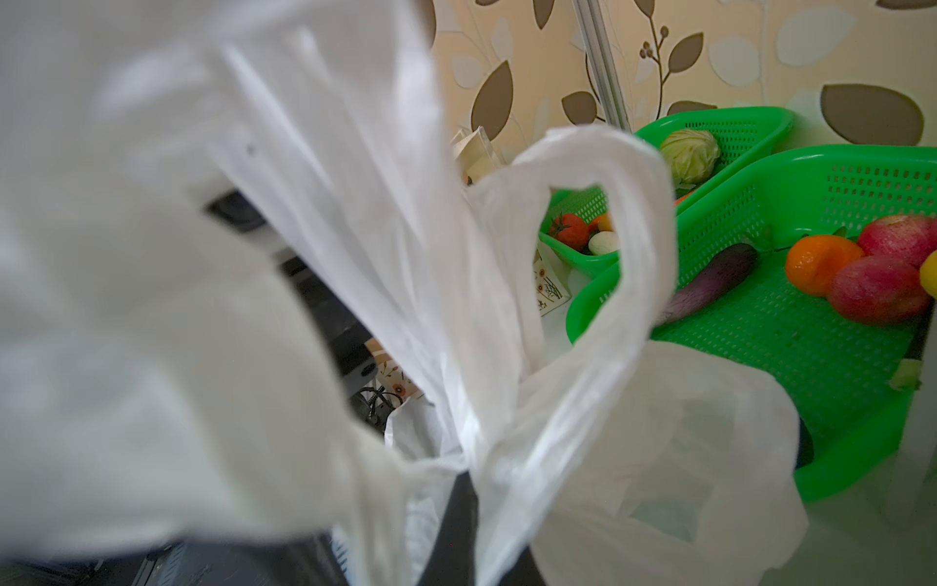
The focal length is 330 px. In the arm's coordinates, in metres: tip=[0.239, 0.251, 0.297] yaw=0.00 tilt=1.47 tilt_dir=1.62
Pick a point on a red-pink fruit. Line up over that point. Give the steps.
Red-pink fruit: at (866, 294)
Spot straight below the gripper: (476, 472)
Offset right in the image ≈ 0.279 m
Offset up in the image ≈ 0.188 m
Image right, in the arm's axes = (cos(yaw), sin(yaw)) = (cos(0.00), sin(0.00)) = (1.000, 0.000)
Image up, in the arm's axes = (-sin(yaw), cos(yaw)) = (0.000, 1.000)
Move = offset right * image right + offset up * image up = 0.279 * (1.000, 0.000) + 0.188 * (0.000, 1.000) = (0.279, 0.188) m
New position = tip + move = (0.239, 0.251) + (0.279, 0.188) = (0.518, 0.439) m
Distance to move = sqrt(0.279^2 + 0.188^2) = 0.336 m
Lined up before moving (within 0.02 m)? 0.336 >= 0.02, so no
